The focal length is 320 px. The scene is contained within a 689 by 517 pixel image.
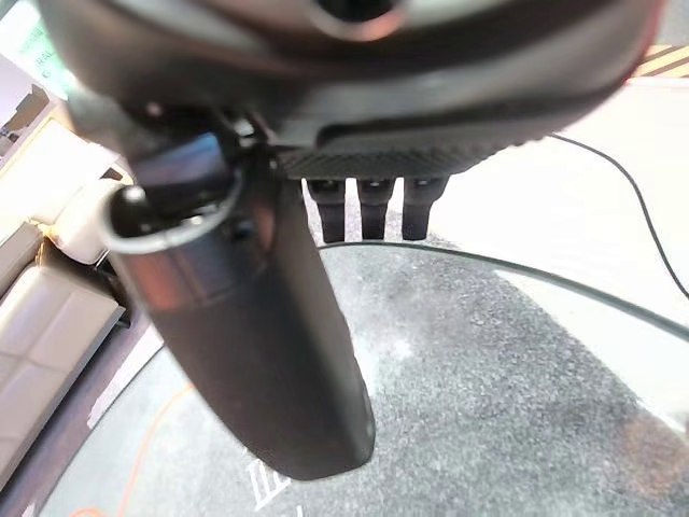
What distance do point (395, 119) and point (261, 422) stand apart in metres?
0.067

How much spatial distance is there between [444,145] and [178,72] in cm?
4.9

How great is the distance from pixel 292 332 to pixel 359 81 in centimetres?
4.5

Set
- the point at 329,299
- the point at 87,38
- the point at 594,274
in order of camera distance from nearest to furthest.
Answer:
1. the point at 87,38
2. the point at 329,299
3. the point at 594,274

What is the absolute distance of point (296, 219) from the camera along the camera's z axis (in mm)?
63

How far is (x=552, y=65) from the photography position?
0.182ft

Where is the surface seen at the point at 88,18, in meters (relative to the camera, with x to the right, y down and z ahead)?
(-0.034, -0.032, 0.042)

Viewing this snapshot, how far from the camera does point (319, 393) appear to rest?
0.069 meters

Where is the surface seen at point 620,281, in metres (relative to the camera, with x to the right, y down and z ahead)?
(0.269, 0.015, 0.318)

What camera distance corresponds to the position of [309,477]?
0.083m

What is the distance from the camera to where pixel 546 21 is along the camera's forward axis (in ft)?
0.163

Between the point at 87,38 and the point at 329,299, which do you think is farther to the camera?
the point at 329,299

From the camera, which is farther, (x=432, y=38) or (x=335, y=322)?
(x=335, y=322)

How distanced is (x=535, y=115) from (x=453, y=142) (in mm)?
15

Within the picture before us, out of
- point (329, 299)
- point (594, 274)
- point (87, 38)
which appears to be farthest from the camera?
point (594, 274)

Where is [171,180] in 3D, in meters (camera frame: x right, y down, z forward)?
(-0.028, -0.014, 0.052)

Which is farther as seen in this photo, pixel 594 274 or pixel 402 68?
pixel 594 274

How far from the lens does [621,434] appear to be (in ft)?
0.729

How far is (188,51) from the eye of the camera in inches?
1.76

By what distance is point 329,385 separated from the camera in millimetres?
70

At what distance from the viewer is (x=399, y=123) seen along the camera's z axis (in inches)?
2.37

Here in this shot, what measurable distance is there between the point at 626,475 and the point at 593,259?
214mm

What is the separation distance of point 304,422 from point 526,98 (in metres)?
0.079
